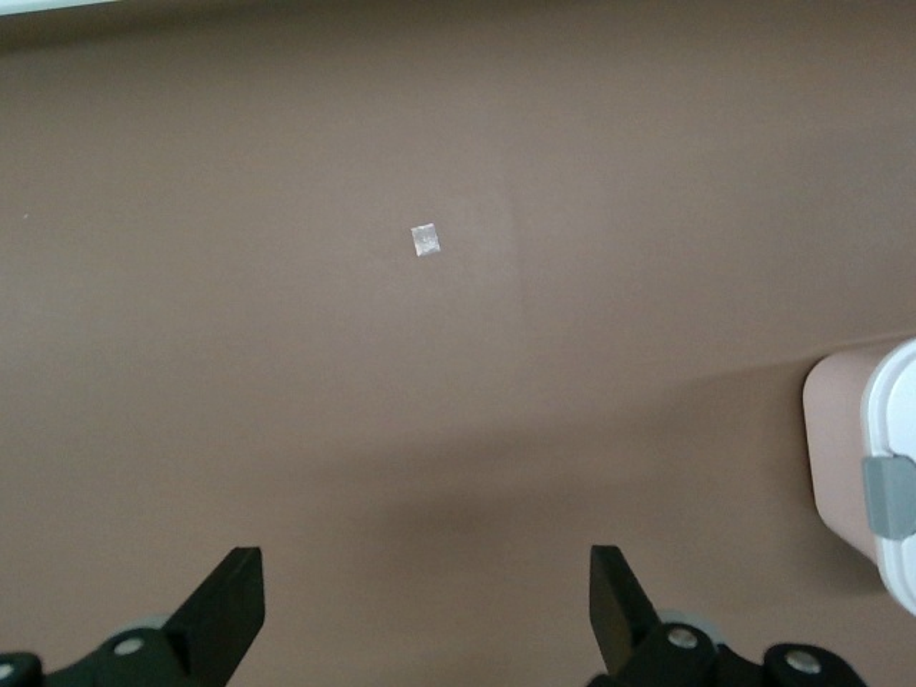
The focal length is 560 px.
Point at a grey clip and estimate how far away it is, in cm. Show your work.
Position in the image: (889, 475)
Edges: (889, 457), (889, 538)
Size in the image = 538 − 457 = 81 px
Real size ≈ 6.4 cm
Distance from the camera = focal length × real size / size in the image = 560 × 6.4 / 81 = 44.2 cm
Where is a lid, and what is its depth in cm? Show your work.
Position in the image: (889, 401)
Edges: (888, 355), (888, 587)
Size in the image = 587 − 355 = 232 px
Real size ≈ 18.9 cm
Distance from the camera = focal length × real size / size in the image = 560 × 18.9 / 232 = 45.6 cm
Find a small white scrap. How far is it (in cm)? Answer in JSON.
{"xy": [424, 235], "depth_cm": 56.8}
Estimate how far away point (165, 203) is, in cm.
57.0
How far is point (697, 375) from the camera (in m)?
0.573
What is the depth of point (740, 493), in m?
0.580
